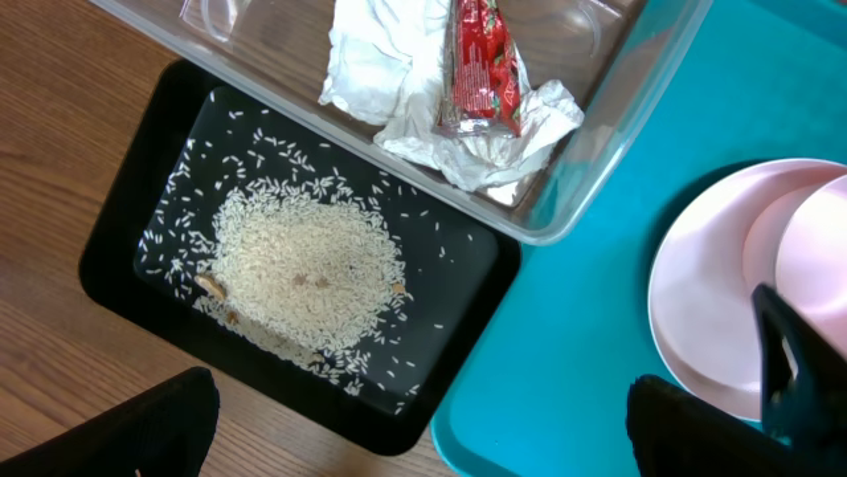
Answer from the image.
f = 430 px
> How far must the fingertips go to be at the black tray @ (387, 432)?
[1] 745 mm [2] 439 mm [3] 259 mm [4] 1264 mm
3
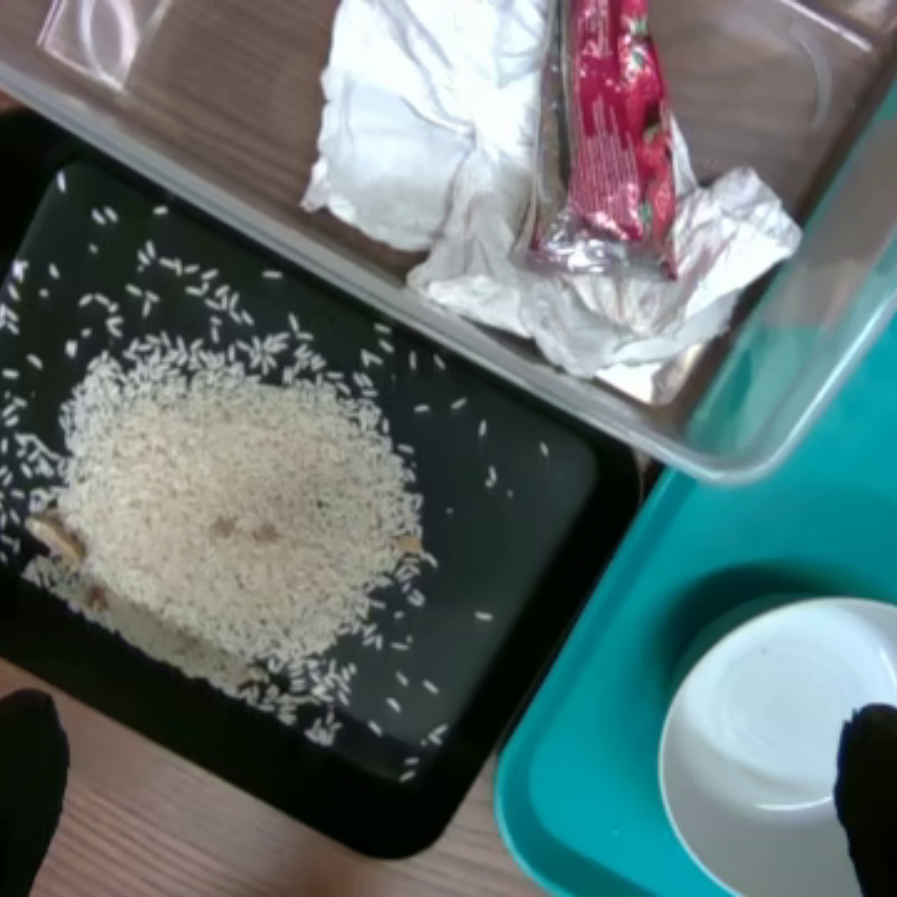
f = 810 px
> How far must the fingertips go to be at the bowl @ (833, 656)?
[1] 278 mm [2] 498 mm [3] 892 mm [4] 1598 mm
1
